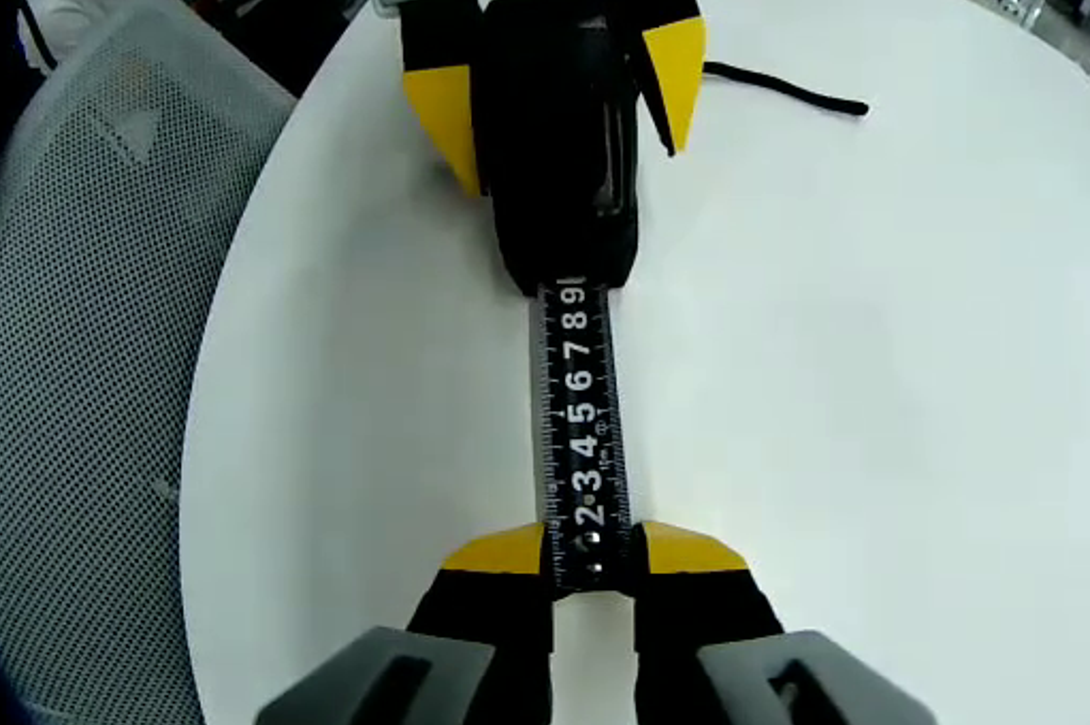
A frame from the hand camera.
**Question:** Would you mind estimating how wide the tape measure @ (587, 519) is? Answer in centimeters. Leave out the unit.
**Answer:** 2.3

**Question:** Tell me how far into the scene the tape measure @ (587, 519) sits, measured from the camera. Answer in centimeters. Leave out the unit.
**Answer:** 11.4

